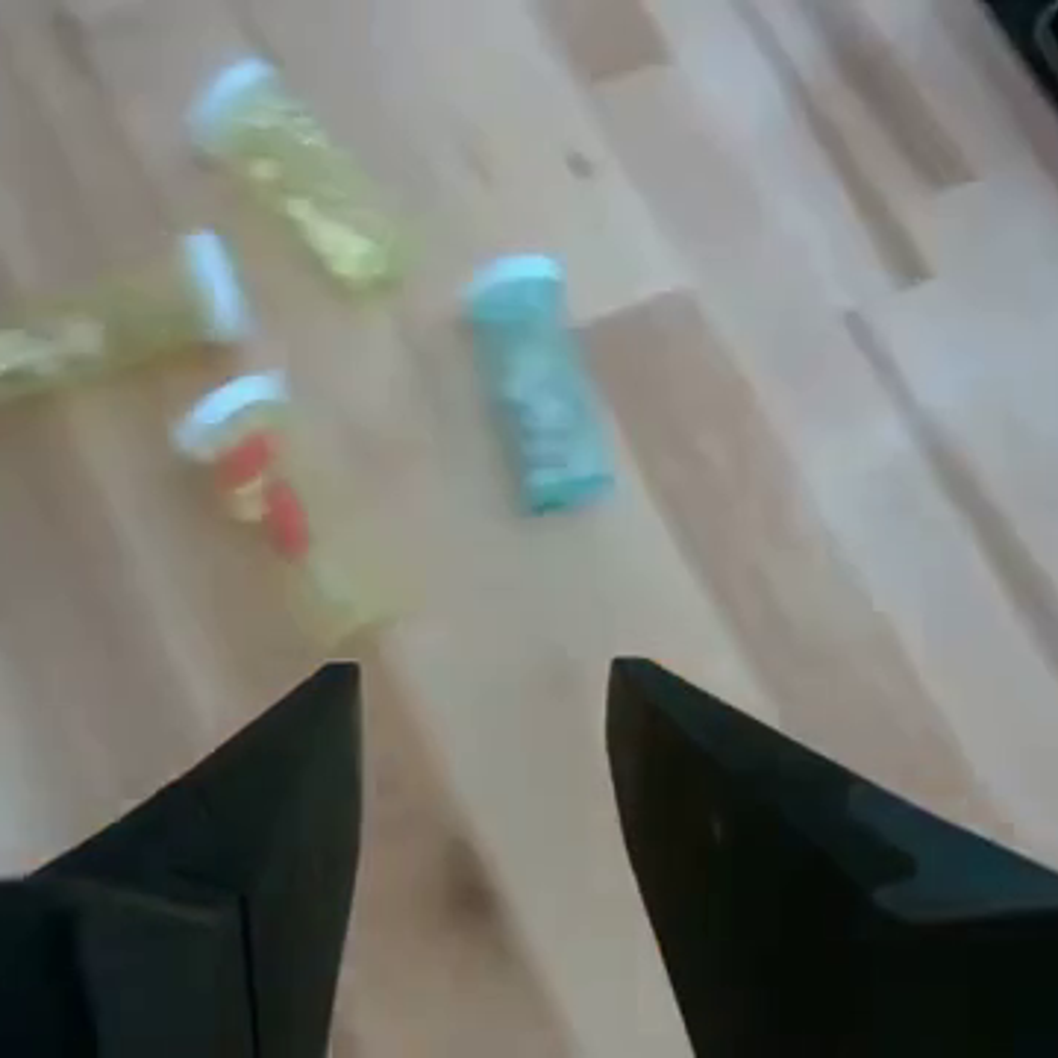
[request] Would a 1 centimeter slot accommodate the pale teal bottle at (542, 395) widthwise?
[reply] No.
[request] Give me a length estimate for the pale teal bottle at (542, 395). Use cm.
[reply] 6.5
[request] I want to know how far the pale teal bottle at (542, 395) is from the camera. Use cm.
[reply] 24.4
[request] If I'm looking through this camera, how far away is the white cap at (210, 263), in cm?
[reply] 21.9
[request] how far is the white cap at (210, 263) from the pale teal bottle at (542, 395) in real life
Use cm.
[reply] 8.8
